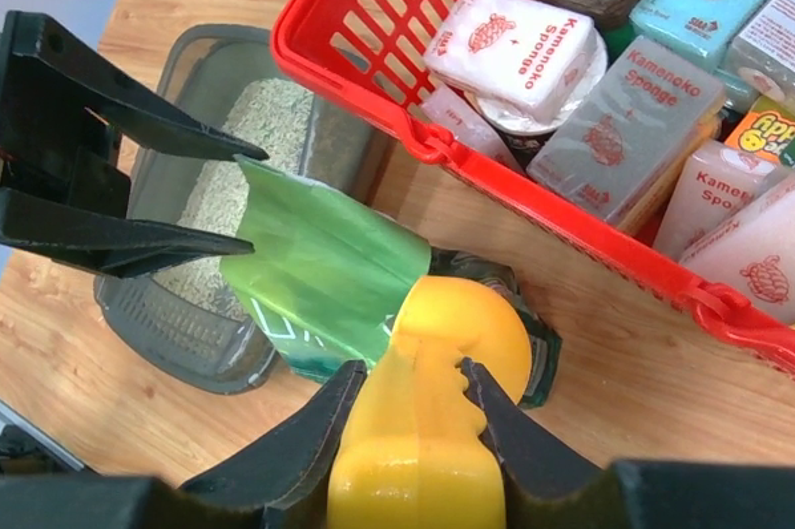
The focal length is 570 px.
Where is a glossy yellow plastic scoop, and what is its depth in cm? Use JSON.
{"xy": [418, 503], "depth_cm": 7.7}
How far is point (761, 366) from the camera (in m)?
0.427
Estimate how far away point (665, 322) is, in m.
0.458
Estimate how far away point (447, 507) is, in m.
0.077
